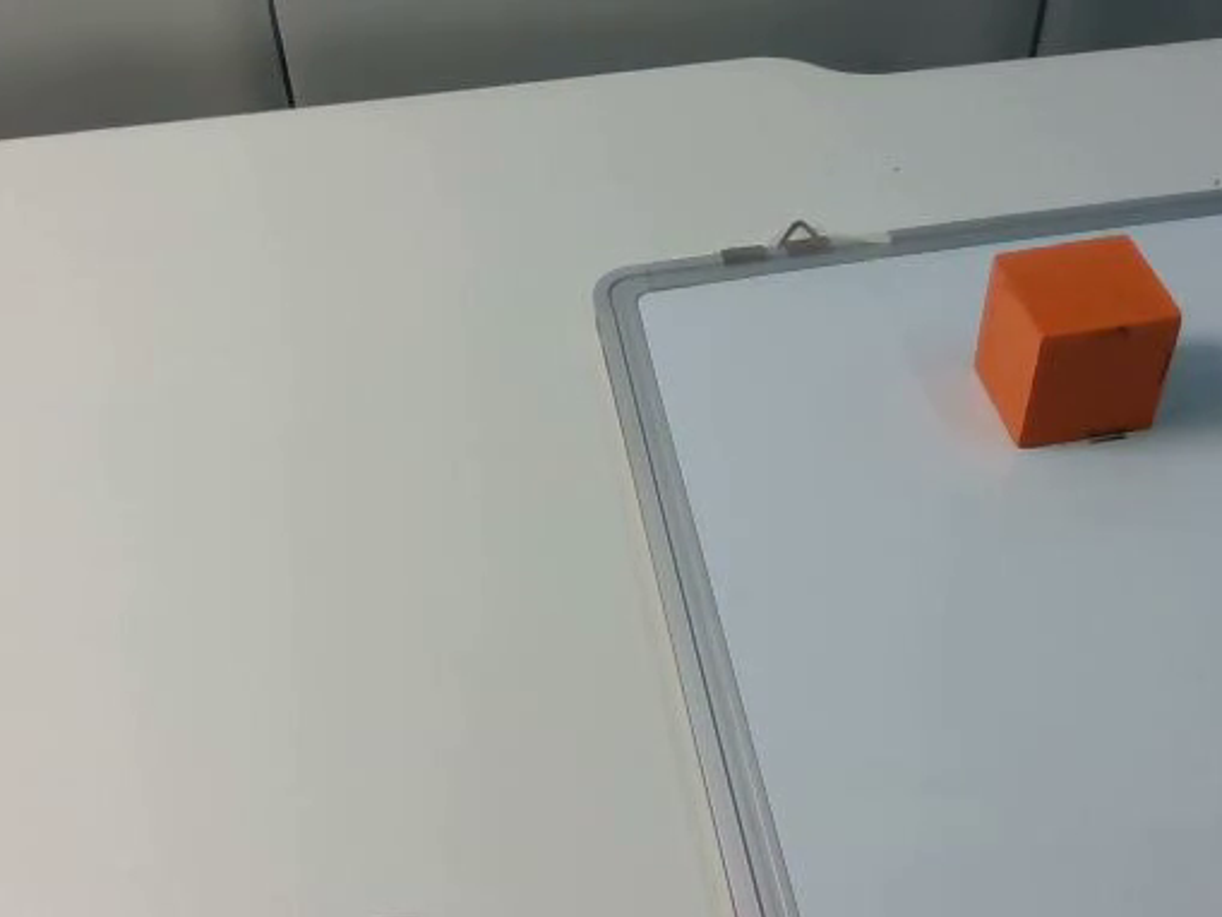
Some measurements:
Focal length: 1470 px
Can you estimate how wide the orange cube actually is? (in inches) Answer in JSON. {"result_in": 2.9}
